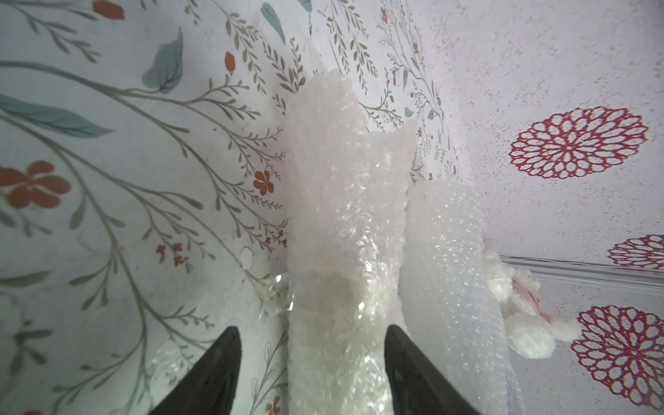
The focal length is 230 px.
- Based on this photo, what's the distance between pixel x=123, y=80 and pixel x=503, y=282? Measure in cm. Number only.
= 59.6
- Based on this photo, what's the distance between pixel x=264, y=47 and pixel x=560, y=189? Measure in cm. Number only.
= 67.6
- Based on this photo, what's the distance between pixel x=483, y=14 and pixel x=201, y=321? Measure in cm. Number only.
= 46.5
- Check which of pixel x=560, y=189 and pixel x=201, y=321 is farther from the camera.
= pixel x=560, y=189
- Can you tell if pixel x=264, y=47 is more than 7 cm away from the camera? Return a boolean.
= True
